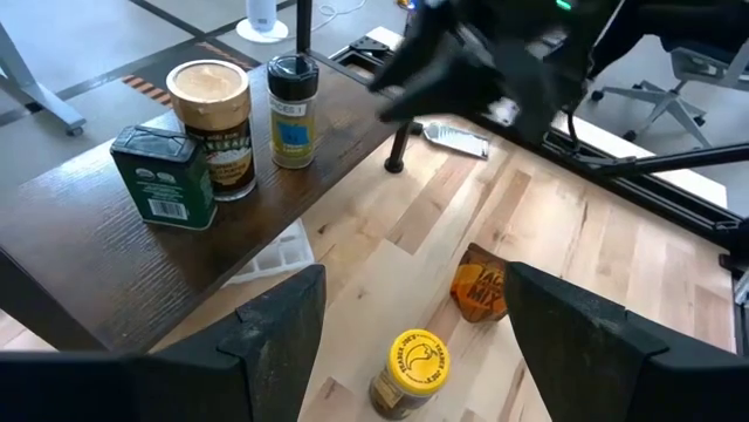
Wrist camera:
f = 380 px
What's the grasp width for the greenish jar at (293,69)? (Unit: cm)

4cm

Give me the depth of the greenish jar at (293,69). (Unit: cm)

32cm

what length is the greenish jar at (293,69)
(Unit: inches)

4in

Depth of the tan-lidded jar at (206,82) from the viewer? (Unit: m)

0.29m

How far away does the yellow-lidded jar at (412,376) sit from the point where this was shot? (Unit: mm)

288mm

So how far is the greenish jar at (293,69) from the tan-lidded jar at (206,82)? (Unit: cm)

7cm

